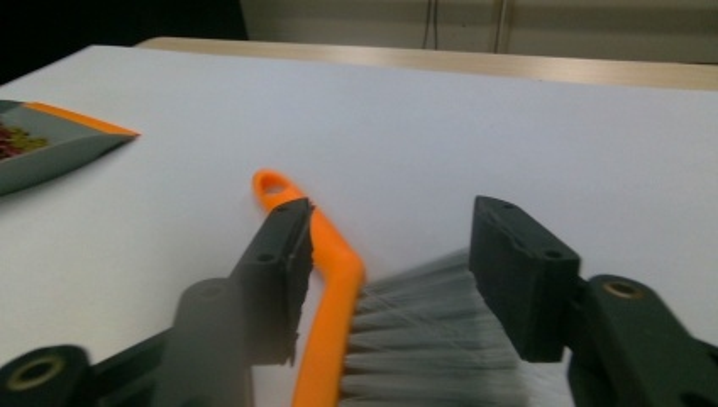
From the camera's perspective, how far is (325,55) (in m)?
0.45

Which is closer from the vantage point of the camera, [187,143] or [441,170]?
[441,170]

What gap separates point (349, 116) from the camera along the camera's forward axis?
0.976ft

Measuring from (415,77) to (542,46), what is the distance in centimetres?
118.2

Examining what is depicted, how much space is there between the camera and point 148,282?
0.628ft

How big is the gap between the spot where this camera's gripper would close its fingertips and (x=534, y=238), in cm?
4.4

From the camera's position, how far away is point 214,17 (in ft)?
3.89

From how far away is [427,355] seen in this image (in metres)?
0.15

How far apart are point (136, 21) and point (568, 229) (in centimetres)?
122.2

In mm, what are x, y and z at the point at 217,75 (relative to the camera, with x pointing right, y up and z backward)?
(-150, 136, -392)

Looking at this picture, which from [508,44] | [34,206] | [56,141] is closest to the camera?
[34,206]

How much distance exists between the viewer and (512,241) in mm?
79

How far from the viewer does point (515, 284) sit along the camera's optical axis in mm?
78

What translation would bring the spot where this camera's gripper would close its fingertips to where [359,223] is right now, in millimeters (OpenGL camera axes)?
(-8, -5, -95)

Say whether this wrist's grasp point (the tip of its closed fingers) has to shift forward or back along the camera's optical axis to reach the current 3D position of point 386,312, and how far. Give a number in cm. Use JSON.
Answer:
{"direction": "forward", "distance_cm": 5.0}

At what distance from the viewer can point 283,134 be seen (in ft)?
0.94

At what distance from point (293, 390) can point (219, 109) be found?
10.50 inches

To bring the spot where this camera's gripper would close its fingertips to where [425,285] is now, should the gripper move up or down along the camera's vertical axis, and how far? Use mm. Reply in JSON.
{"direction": "down", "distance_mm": 32}

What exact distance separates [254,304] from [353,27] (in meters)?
1.54

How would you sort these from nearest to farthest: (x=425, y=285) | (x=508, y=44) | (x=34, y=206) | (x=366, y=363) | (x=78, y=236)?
(x=366, y=363) < (x=425, y=285) < (x=78, y=236) < (x=34, y=206) < (x=508, y=44)

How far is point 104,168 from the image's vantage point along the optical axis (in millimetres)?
280

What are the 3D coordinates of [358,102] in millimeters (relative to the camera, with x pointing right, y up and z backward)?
(0, 85, -314)

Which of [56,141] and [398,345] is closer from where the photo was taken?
[398,345]

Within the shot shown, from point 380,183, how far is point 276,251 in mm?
161

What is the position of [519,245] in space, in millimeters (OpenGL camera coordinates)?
(34, -9, -78)

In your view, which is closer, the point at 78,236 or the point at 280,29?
the point at 78,236
